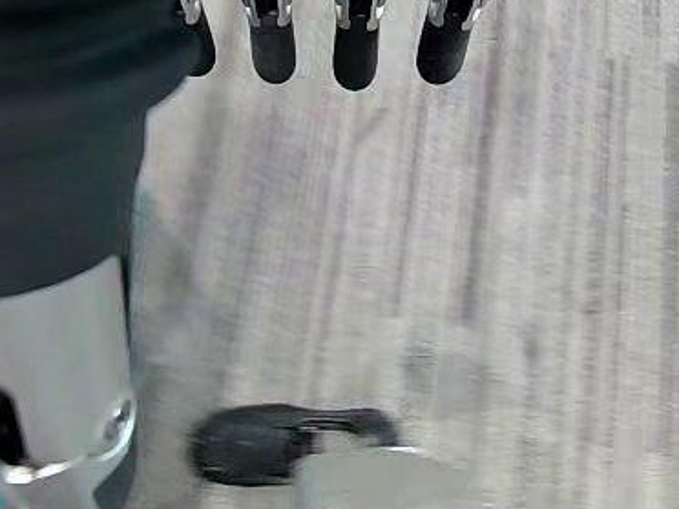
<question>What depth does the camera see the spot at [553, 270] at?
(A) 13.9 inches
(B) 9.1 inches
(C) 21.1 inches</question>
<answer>C</answer>
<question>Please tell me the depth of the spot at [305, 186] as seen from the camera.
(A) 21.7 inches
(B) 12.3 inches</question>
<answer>A</answer>
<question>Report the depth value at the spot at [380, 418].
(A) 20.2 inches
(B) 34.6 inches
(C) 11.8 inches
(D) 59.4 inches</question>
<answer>A</answer>
